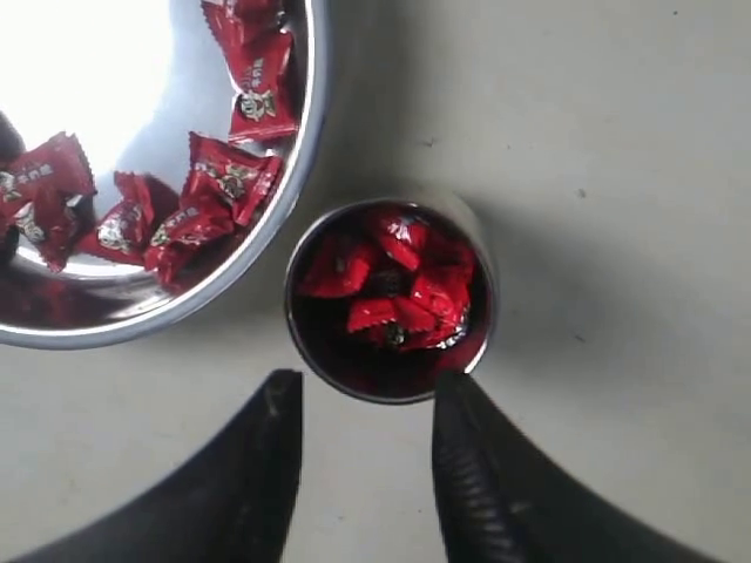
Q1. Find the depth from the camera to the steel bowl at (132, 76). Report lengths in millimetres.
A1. That's 251 mm.

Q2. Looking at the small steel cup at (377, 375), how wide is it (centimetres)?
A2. It's about 6.6 cm across.

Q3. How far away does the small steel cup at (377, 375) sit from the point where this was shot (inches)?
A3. Looks like 7.5 in.

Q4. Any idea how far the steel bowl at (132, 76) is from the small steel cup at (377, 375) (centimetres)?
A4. approx 16.8 cm

